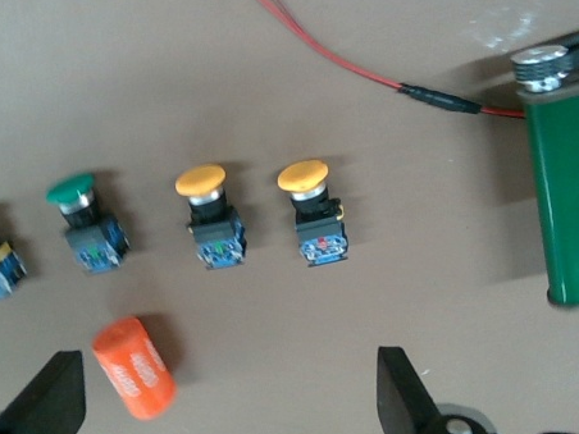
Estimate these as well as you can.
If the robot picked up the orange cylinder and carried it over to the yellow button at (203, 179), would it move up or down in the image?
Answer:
up
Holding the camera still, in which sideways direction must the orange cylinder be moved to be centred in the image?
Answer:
right
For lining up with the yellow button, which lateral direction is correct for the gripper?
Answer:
left
